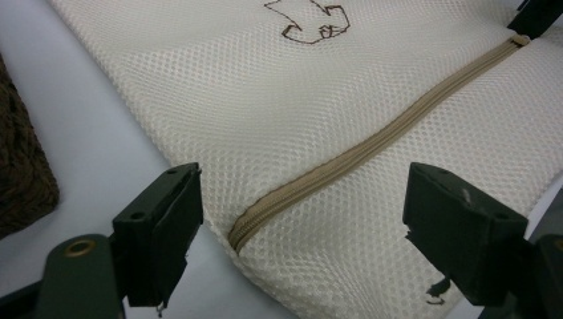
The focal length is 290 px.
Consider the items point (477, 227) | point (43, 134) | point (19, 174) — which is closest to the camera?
point (477, 227)

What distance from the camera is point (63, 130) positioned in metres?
0.16

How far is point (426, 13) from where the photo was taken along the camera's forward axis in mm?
256

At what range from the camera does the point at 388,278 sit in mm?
128

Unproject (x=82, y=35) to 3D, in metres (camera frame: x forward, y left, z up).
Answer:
(0.199, 0.139, 0.087)

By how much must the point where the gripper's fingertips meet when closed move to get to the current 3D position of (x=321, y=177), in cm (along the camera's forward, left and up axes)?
(3.5, -1.1, -0.2)

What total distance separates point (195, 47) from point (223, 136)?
8.5 centimetres

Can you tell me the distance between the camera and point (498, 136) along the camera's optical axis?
18.3cm

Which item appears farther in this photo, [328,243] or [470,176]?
[470,176]

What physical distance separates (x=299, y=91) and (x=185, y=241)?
134 millimetres

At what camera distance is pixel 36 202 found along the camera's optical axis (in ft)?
0.39

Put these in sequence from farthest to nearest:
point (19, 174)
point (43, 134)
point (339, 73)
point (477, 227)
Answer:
1. point (339, 73)
2. point (43, 134)
3. point (19, 174)
4. point (477, 227)

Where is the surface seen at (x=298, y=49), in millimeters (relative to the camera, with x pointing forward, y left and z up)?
(213, -12, 81)

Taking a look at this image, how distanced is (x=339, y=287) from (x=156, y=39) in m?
0.20

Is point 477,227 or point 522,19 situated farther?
point 522,19

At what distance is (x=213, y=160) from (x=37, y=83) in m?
0.13

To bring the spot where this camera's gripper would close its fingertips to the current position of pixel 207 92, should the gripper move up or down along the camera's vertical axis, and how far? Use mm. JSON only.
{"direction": "up", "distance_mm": 50}

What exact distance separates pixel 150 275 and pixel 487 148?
0.20 m

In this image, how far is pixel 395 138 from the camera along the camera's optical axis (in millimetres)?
174

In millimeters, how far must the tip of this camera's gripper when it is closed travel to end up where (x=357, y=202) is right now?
47

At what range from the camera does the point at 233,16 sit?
0.23 m

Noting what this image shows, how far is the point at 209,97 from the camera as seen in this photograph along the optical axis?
18.1 cm

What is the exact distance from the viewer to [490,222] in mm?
63

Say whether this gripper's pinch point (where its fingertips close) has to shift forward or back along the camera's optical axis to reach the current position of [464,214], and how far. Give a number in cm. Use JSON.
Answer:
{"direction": "back", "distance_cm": 4.4}

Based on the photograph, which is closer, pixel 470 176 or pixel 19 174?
pixel 19 174

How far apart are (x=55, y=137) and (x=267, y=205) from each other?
12.2 cm

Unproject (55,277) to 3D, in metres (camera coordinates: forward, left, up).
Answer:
(0.053, 0.042, -0.022)
